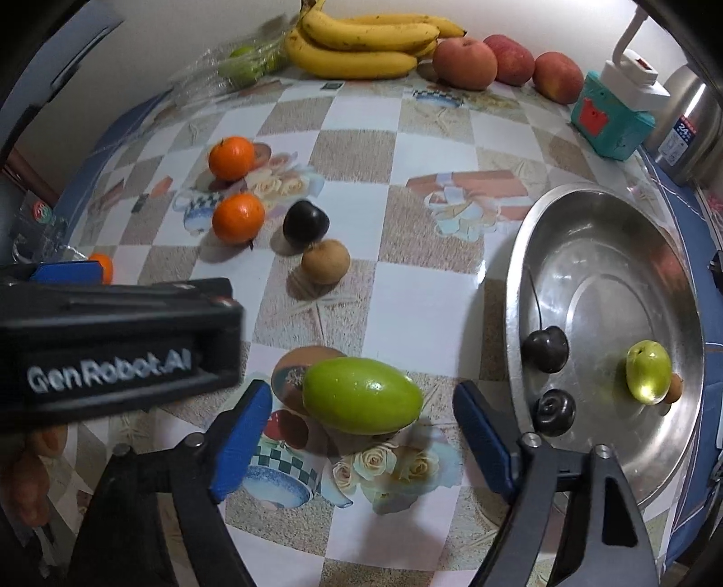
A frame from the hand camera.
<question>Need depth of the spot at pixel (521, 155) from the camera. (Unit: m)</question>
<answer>Close to 0.181 m.</answer>
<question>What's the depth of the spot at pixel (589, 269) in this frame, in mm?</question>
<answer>Looks like 150 mm.</answer>
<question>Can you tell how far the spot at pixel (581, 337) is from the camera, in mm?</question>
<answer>138 mm, roughly.</answer>
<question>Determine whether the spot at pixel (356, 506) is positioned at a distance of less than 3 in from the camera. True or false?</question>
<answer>False</answer>
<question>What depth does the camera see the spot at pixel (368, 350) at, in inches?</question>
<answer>Somewhere near 5.9 in.</answer>
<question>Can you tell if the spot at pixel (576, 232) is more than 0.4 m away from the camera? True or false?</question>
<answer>False</answer>
